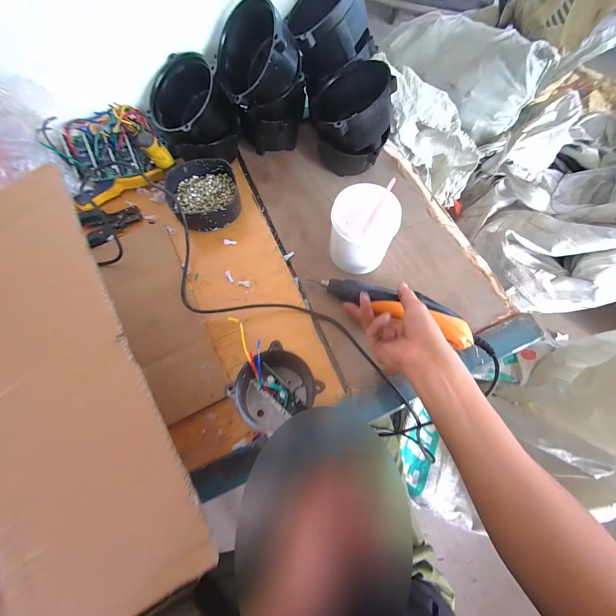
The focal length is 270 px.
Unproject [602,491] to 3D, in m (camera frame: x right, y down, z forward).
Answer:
(0.547, 0.342, 0.500)

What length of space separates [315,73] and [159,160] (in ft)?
1.011

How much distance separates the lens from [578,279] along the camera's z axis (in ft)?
3.122

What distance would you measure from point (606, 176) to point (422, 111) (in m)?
1.257

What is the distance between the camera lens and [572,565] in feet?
0.718

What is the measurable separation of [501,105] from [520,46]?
0.180 meters

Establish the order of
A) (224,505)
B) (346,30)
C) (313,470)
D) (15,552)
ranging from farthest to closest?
(224,505), (346,30), (313,470), (15,552)

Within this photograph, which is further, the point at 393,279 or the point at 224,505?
the point at 224,505

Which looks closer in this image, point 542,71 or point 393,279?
point 393,279

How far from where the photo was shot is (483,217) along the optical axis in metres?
1.130

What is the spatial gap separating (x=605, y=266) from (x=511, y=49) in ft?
2.912

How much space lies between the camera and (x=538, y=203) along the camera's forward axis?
1.086 metres

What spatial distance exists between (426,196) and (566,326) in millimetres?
1201

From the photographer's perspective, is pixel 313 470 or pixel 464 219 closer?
pixel 313 470

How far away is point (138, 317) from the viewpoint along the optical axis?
40.8cm

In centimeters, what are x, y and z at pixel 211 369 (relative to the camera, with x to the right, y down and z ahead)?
(-13.7, 8.8, 38.4)

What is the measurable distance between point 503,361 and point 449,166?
552 millimetres

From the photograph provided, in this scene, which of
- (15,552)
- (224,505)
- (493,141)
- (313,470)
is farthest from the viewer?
(493,141)

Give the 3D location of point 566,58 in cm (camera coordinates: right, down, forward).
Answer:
(107.0, -103.3, 111.5)

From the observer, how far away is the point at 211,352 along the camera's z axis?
1.304 feet

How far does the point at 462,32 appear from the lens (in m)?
1.160

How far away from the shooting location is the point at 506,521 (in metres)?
0.250

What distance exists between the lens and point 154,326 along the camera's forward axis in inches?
16.02
